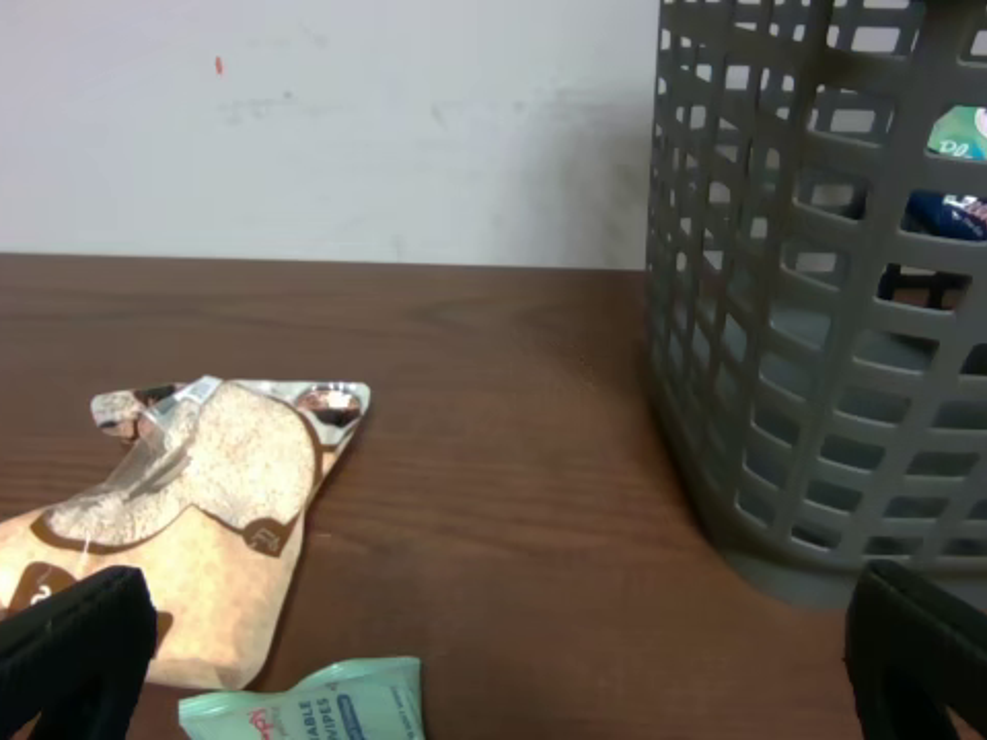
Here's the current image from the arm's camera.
Pushing the teal wipes packet located at (354, 701) away from the cream snack pouch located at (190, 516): left or right, camera view? -> Right
Swinging the camera right or left: which one points it more away from the cream snack pouch? -> Right
Suppose you tipped the photo onto its side so its top edge faced right. Which of the teal wipes packet located at (354, 701) or the cream snack pouch would sit nearer the right edge? -> The cream snack pouch
If y increases upward from the bottom of the image, is the y of the cream snack pouch minus the y of the teal wipes packet located at (354, 701) negative or positive? -> Positive
